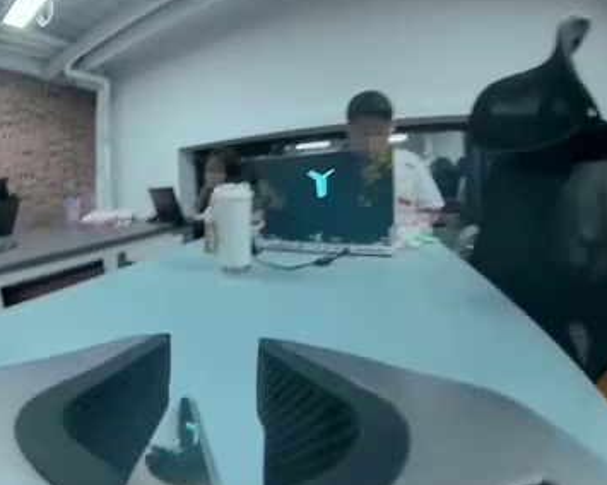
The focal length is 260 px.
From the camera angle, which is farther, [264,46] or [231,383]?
[264,46]

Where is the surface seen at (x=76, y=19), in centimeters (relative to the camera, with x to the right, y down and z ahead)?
(-200.2, -214.9, 124.6)

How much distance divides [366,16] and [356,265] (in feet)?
6.193

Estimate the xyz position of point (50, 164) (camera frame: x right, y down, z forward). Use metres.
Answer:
(-2.433, -0.719, 1.648)

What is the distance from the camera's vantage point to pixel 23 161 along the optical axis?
136.5 centimetres

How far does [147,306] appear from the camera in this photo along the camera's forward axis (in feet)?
1.275

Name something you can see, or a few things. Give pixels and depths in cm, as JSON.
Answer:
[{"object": "white cup", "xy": [228, 224], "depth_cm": 53.3}, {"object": "open laptop", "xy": [325, 200], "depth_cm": 66.8}, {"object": "pale blue desk", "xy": [387, 301], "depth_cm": 44.3}]

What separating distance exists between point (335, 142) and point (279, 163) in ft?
4.756

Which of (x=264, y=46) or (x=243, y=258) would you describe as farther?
(x=264, y=46)

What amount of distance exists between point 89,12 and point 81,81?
704mm

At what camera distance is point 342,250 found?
70.2 centimetres

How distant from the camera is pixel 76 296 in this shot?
1.218ft

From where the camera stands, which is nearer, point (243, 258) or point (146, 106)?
point (243, 258)

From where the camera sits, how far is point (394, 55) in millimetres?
1575

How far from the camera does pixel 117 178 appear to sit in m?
2.198

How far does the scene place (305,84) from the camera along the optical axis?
1.743 metres

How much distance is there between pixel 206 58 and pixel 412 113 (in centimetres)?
172.8

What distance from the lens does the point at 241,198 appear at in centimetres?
53.4
